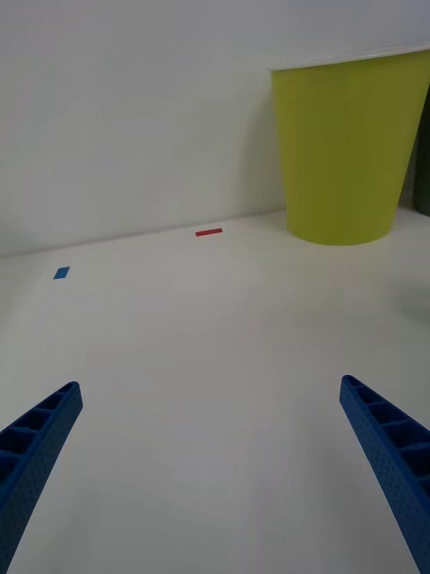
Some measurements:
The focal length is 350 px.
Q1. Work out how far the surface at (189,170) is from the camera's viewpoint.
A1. Close to 0.593m.

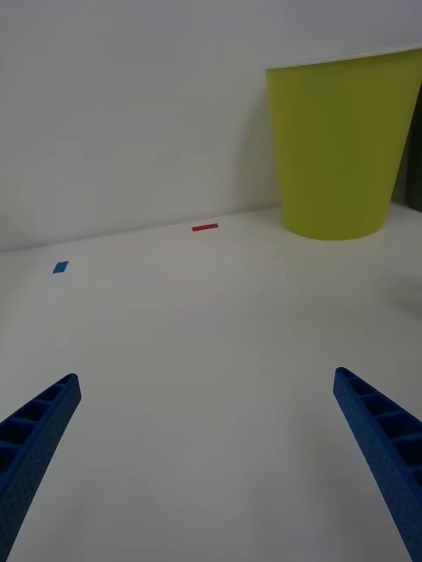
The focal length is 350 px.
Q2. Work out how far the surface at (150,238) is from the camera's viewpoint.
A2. Close to 0.596m.

